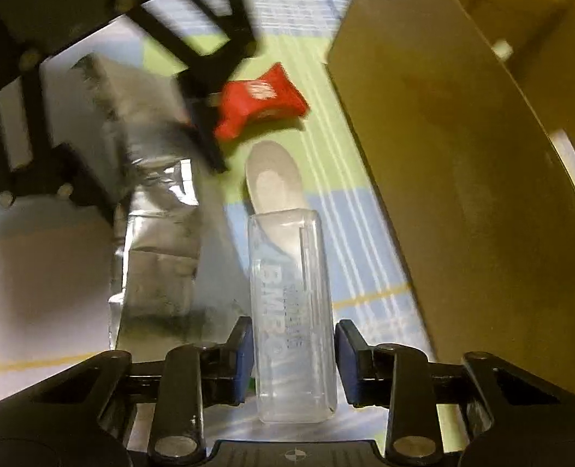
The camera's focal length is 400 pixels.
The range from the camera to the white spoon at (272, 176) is 9 in.
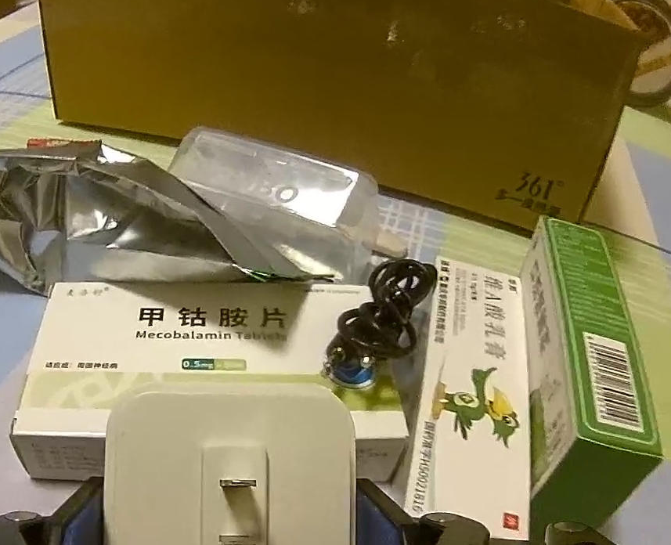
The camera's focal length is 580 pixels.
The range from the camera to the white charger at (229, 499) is 4 in.
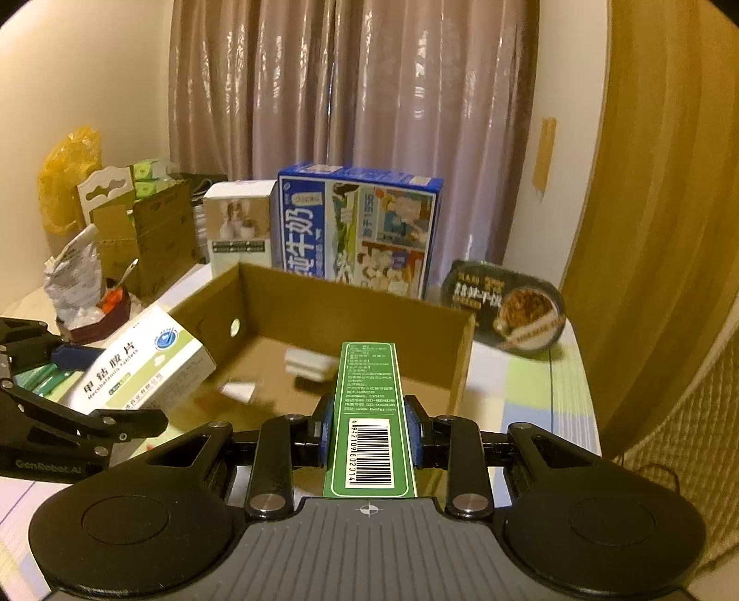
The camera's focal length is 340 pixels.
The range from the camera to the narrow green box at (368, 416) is 4 in.
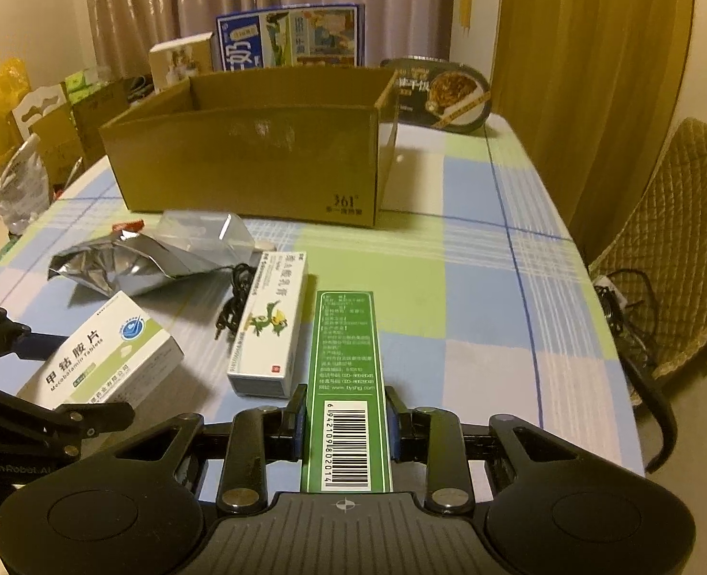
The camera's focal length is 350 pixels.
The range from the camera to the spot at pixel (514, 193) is 17 in.
